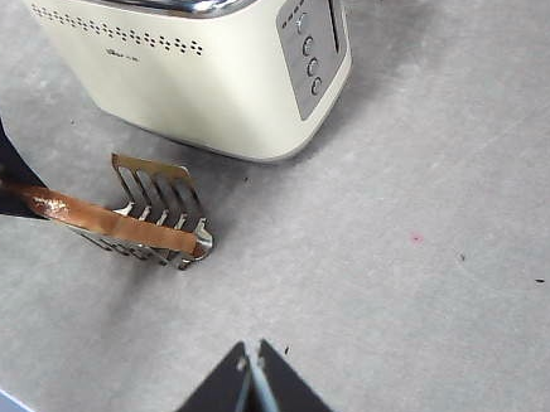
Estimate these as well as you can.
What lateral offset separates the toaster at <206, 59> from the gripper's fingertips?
The left/right displacement of the toaster at <206, 59> relative to the tool tip is 3.2 centimetres left.
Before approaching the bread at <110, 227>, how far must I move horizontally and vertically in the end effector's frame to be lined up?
In the gripper frame, pointing the fingers straight at the bread at <110, 227> calls for a shift of 9.3 centimetres left and 5.1 centimetres down.
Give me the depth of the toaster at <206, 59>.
The estimated depth of the toaster at <206, 59> from the camera is 39.0 centimetres.
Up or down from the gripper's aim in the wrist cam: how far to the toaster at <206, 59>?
For the arm to point straight at the toaster at <206, 59>, its up/down shift in the gripper's own frame is 5.0 centimetres up.
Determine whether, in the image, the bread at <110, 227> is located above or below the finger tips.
The bread at <110, 227> appears above the finger tips in the image.
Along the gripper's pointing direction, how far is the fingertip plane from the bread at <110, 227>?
Counting only the direction the gripper points, the bread at <110, 227> is ahead of the jaw tips by 24.8 centimetres.
